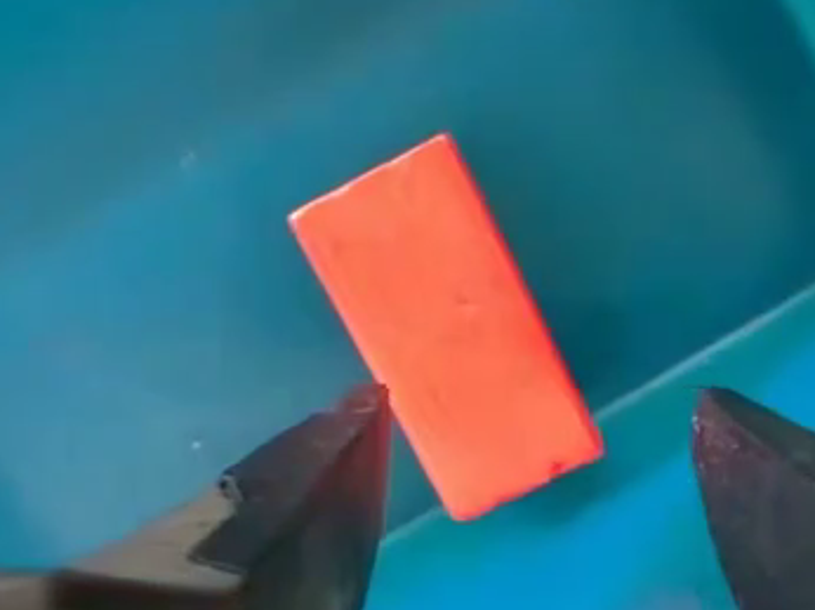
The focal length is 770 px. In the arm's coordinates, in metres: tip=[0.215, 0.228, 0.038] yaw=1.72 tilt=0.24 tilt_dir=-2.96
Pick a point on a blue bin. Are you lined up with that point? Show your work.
Blue bin: at (8, 215)
Going straight down, the gripper lands at: (547, 394)
Offset right in the picture: about -0.108 m
Offset up in the picture: about 0.030 m
Picture right, in the arm's axes = (cos(yaw), sin(yaw)) = (cos(1.72), sin(1.72)) = (-0.149, 0.989)
Picture up, in the arm's axes = (-sin(yaw), cos(yaw)) = (-0.989, -0.149)
Move = offset right * picture right + offset up * picture up = -0.108 * (-0.149, 0.989) + 0.030 * (-0.989, -0.149) = (-0.014, -0.111) m
New position = tip + move = (0.215, 0.228) + (-0.014, -0.111) = (0.201, 0.117) m
Distance to move = sqrt((-0.014)^2 + (-0.111)^2) = 0.112 m
Lined up (within 0.02 m)? 0.112 >= 0.02, so no
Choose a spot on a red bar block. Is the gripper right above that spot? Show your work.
Red bar block: at (444, 328)
Going straight down, the gripper lands at: (547, 394)
Offset right in the picture: about -0.017 m
Offset up in the picture: about 0.012 m
Picture right, in the arm's axes = (cos(yaw), sin(yaw)) = (cos(1.72), sin(1.72)) = (-0.149, 0.989)
Picture up, in the arm's axes = (-sin(yaw), cos(yaw)) = (-0.989, -0.149)
Move = offset right * picture right + offset up * picture up = -0.017 * (-0.149, 0.989) + 0.012 * (-0.989, -0.149) = (-0.009, -0.019) m
New position = tip + move = (0.215, 0.228) + (-0.009, -0.019) = (0.206, 0.209) m
Distance to move = sqrt((-0.009)^2 + (-0.019)^2) = 0.021 m
Lined up (within 0.02 m)? 0.021 >= 0.02, so no
